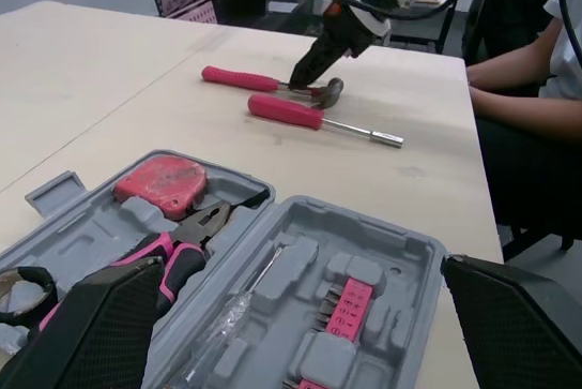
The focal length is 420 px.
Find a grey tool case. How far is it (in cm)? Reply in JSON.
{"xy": [333, 244], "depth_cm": 29.9}
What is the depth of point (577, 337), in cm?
6.1
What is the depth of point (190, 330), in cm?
22.2
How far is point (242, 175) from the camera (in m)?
0.33
